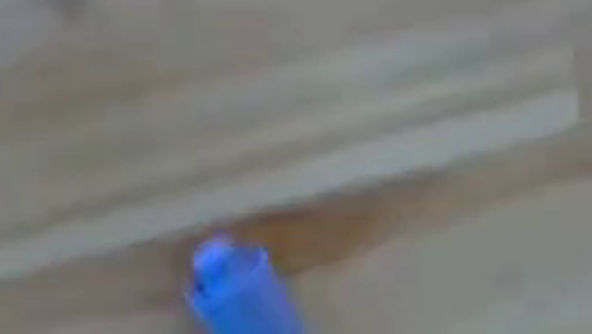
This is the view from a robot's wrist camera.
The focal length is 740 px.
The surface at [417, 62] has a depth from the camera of 16.6cm.
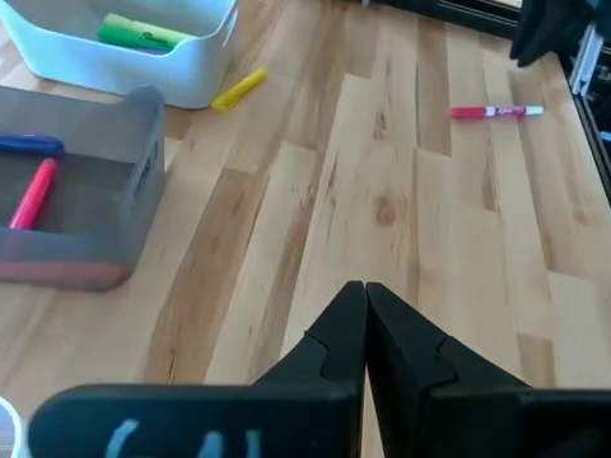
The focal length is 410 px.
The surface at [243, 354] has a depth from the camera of 28.4cm.
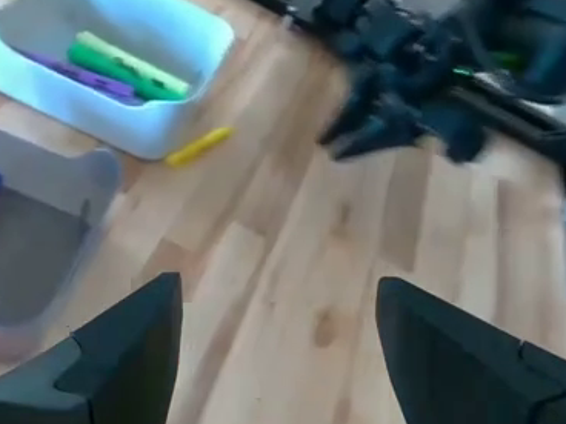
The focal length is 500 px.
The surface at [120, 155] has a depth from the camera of 43.1cm.
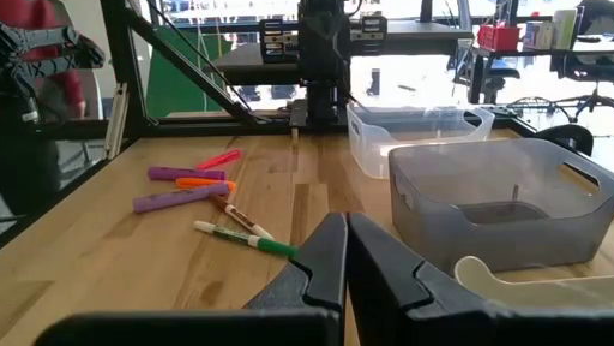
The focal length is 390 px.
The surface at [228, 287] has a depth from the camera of 36.0cm.
